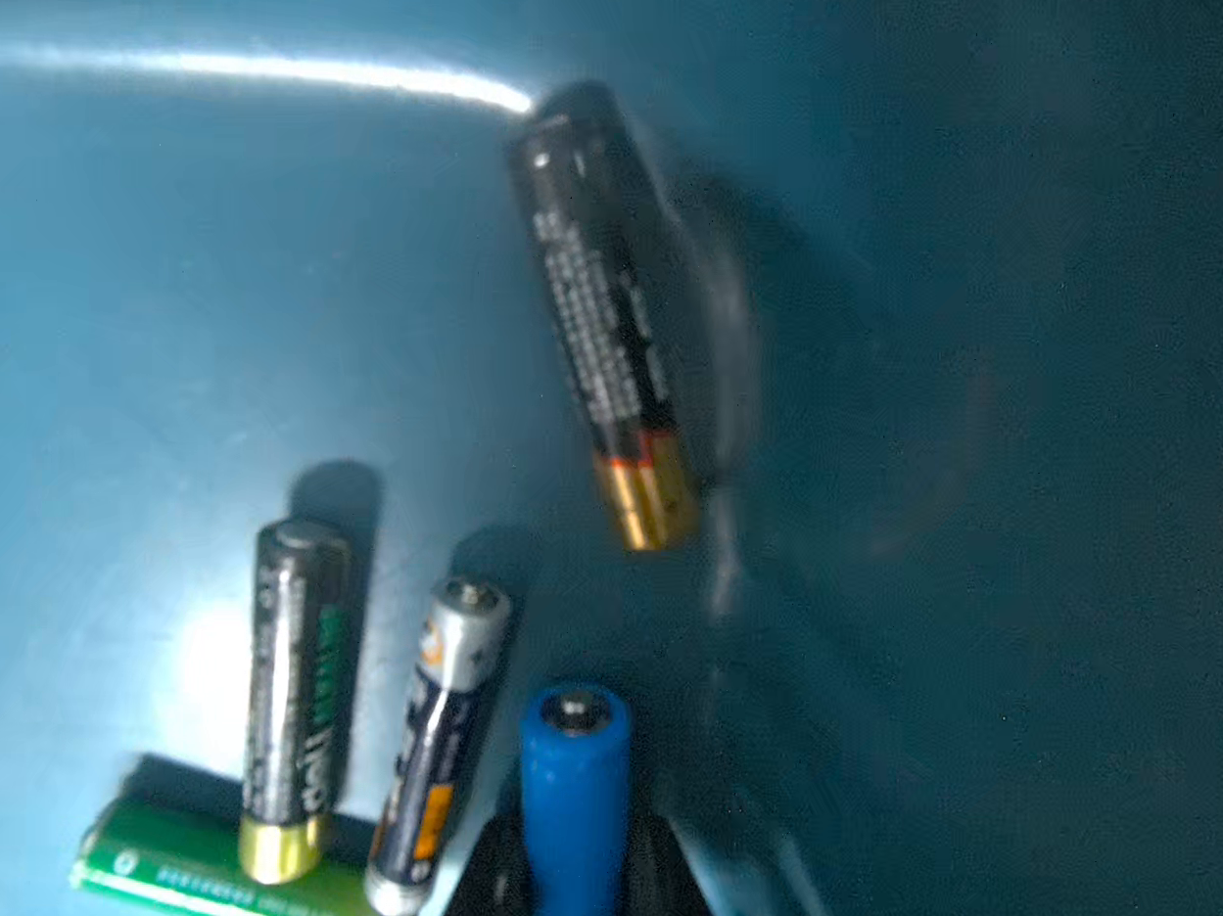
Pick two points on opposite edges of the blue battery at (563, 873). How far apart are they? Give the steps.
Actual size ≈ 1.1 cm
Edge pixels: (531, 873), (620, 875)
Size in pixels = sqrt((620 - 531)^2 + (875 - 873)^2) = 89 px
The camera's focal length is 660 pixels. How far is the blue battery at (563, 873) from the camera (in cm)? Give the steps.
Depth = focal length * actual size / size in pixels = 660 * 1.1 / 89 = 8.2 cm
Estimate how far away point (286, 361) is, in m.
0.075
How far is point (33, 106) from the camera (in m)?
0.065
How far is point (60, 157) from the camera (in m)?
0.066
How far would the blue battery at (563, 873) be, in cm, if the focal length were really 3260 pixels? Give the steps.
Depth = focal length * actual size / size in pixels = 3260 * 1.1 / 89 = 40.3 cm
